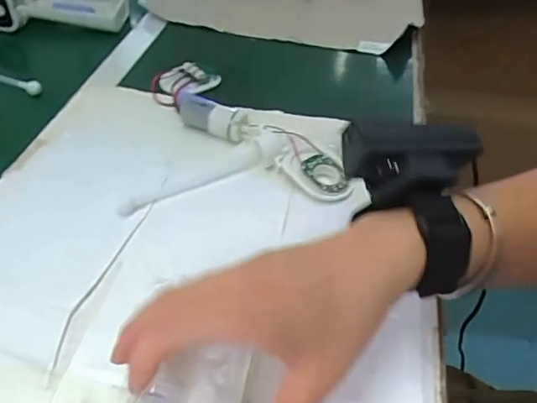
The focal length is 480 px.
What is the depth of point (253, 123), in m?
0.416
